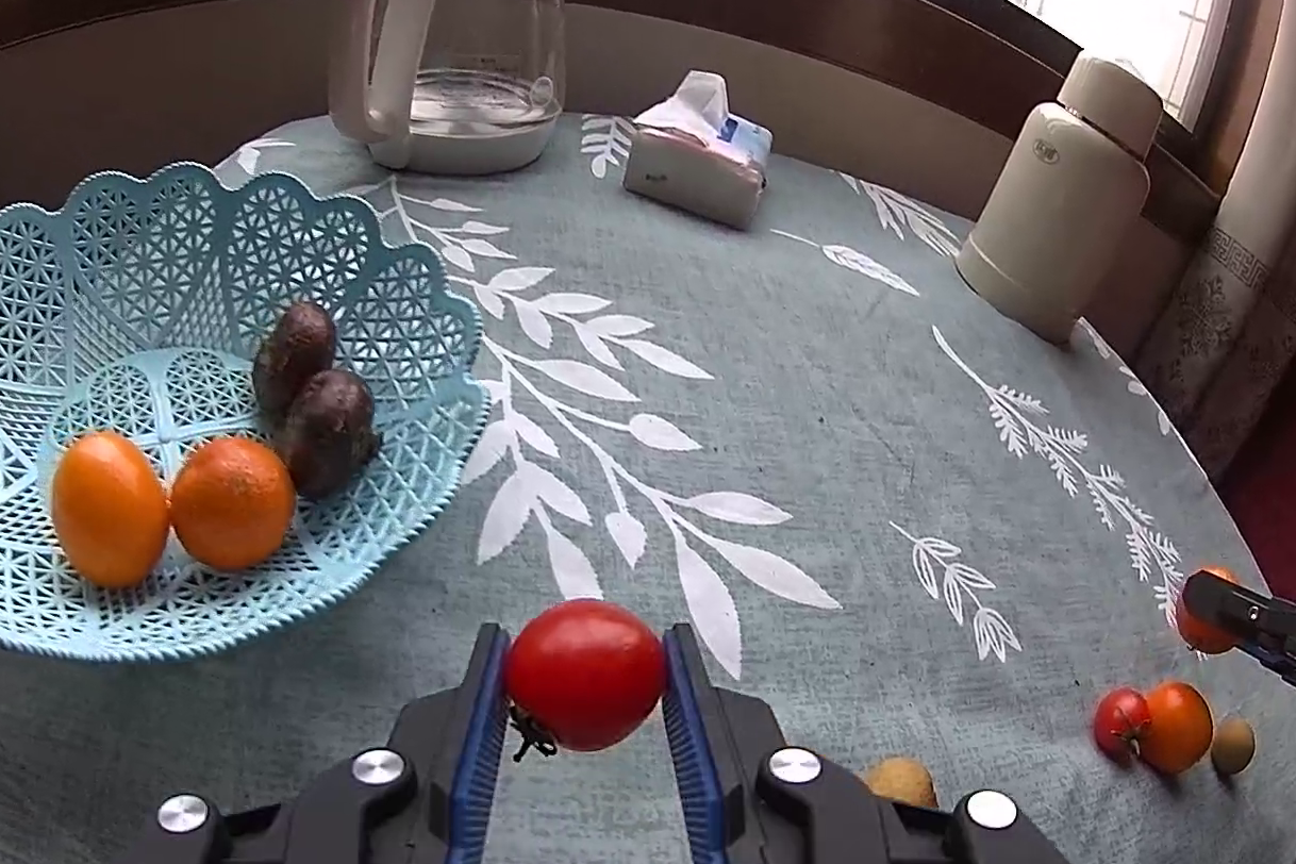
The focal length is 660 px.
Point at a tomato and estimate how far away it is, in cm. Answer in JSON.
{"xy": [584, 669], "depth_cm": 10.6}
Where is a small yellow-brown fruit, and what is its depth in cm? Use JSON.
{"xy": [903, 780], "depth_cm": 15.1}
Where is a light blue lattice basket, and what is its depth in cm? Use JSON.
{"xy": [122, 310], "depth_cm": 21.6}
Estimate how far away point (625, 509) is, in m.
0.23
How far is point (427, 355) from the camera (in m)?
0.23
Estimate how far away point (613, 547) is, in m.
0.22
